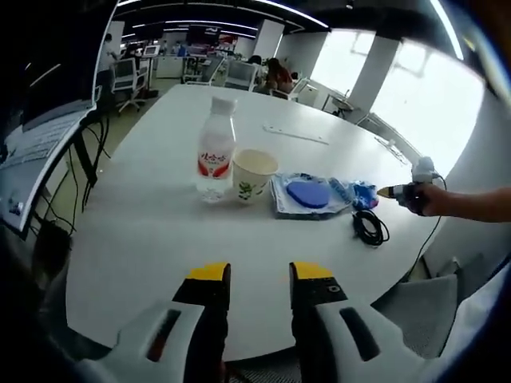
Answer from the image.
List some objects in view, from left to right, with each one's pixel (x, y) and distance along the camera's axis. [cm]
1. office chair: [206, 78]; 167.7 cm
2. clear plastic bottle: [216, 146]; 20.6 cm
3. office chair: [241, 76]; 210.1 cm
4. white paper cup: [253, 169]; 29.6 cm
5. plastic package: [285, 207]; 31.1 cm
6. office chair: [293, 95]; 235.3 cm
7. blue oval object: [310, 195]; 35.2 cm
8. office chair: [343, 106]; 256.7 cm
9. plastic package: [362, 195]; 41.6 cm
10. black coiled cable: [375, 238]; 31.5 cm

